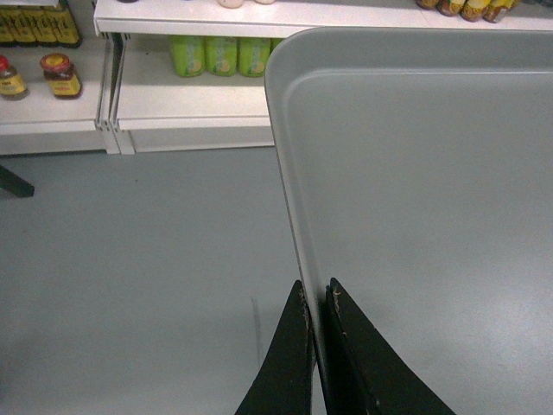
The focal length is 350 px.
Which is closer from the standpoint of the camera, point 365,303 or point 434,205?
point 365,303

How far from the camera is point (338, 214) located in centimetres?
11.7

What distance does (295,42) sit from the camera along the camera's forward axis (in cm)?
14.0

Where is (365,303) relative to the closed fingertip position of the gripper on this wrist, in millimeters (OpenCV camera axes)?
(16, 4, 2)

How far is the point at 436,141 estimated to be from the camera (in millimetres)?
142

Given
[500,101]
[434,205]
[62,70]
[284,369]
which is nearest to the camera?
[284,369]

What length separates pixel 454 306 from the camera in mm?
104

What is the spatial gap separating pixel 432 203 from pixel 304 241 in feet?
0.17

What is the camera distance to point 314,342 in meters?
0.09

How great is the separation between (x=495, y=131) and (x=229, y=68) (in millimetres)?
1107

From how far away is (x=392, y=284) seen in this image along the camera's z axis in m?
0.10

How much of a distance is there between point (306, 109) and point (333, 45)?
29mm

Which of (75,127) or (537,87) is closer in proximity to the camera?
(537,87)

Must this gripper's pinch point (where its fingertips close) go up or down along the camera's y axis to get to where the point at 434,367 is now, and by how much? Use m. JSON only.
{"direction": "down", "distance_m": 0.020}

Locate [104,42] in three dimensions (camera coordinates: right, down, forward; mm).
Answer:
(-599, -582, 1181)

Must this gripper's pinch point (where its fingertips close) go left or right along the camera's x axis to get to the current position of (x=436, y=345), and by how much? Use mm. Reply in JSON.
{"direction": "right", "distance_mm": 36}

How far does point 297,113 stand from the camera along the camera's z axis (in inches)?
5.53

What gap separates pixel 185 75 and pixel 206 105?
5.67 inches

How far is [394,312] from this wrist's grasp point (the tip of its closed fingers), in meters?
0.03

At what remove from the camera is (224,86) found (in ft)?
3.70

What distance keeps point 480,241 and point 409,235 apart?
2.6 centimetres

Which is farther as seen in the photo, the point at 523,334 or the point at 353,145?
the point at 353,145

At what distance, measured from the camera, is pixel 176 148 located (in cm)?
116.8

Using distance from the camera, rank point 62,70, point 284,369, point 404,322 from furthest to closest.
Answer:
point 62,70, point 404,322, point 284,369

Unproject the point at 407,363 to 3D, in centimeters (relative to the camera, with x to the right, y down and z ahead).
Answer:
(3.5, 4.2, 9.4)

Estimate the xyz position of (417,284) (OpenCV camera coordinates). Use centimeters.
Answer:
(4.2, 2.2, 10.6)
